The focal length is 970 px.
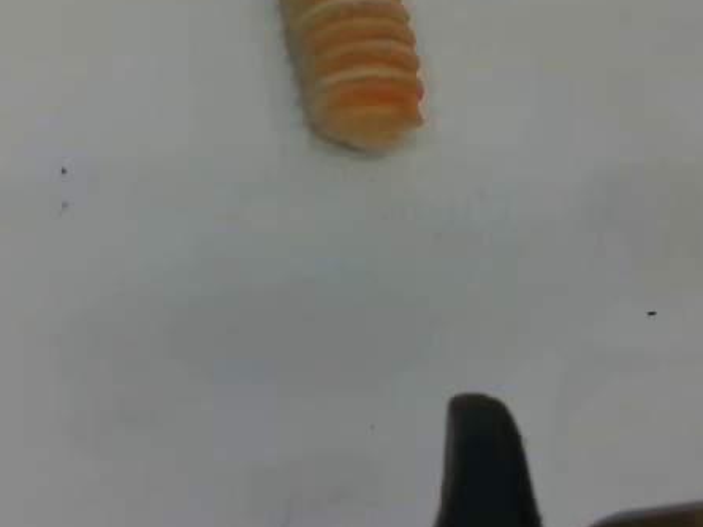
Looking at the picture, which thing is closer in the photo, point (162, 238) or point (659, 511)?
point (659, 511)

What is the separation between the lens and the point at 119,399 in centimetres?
43.9

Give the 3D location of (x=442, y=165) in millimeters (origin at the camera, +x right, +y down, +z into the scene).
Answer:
(47, -51, 498)

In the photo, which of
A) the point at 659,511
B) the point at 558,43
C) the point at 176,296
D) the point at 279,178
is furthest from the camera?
the point at 558,43

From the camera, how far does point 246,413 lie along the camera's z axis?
43.7 cm

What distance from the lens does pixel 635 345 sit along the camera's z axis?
458 millimetres

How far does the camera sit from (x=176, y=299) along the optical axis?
0.460 meters

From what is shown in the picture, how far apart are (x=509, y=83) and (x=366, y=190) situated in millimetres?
103

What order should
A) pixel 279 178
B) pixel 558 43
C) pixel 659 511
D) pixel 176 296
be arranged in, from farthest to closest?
pixel 558 43, pixel 279 178, pixel 176 296, pixel 659 511

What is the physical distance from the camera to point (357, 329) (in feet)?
1.498

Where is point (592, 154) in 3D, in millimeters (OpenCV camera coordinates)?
(124, -56, 504)

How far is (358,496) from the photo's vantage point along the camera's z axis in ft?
1.388

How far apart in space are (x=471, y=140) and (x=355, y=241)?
0.085 m

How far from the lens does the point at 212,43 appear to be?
52.8 cm

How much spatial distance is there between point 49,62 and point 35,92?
2.0 cm

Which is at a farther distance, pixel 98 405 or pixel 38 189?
pixel 38 189

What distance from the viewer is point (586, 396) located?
446 millimetres

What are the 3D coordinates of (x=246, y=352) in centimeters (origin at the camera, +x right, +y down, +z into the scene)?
(-4.9, 4.1, 45.0)

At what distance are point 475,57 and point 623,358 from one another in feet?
0.598

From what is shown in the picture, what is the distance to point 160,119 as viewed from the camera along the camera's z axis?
0.505 m

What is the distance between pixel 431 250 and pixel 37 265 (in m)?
0.191

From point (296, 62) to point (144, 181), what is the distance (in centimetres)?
10.2

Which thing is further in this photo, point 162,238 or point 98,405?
point 162,238
